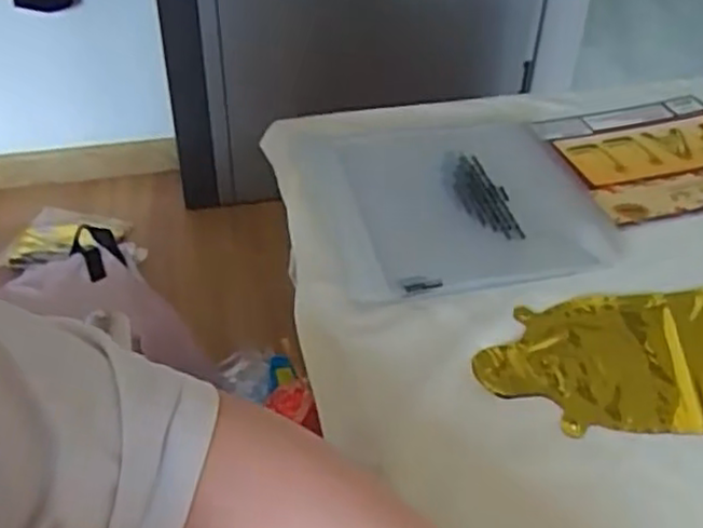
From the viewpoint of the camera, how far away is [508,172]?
675 millimetres

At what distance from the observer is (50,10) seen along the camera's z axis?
66.44 inches

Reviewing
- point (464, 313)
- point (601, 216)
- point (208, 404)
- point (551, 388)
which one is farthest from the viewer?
point (601, 216)

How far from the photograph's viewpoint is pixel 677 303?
0.546 m

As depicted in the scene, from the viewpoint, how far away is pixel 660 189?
65.7 centimetres

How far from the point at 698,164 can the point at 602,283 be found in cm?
21.5

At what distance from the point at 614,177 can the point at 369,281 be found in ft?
0.854

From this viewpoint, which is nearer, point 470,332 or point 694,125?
point 470,332

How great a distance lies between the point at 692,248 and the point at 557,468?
0.825ft

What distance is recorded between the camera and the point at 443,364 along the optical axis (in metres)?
0.495

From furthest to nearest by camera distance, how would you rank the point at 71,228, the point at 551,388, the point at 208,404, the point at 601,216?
the point at 71,228, the point at 601,216, the point at 551,388, the point at 208,404

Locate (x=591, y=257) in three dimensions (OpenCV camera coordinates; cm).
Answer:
(18.0, -0.5, 57.3)

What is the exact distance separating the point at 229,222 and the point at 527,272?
136.8 cm

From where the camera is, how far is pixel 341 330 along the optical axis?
52.5 cm

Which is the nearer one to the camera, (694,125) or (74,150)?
(694,125)

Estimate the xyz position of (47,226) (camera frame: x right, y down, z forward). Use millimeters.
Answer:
(-730, -91, 1833)

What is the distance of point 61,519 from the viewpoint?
332mm

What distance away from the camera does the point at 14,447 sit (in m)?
0.317

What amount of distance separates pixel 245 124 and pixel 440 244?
1.251 metres

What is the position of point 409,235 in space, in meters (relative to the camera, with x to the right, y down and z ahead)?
(0.044, -0.021, 0.580)

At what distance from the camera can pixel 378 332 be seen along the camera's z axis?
51.5cm

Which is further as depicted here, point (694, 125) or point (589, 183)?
point (694, 125)

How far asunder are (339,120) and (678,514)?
0.467 meters
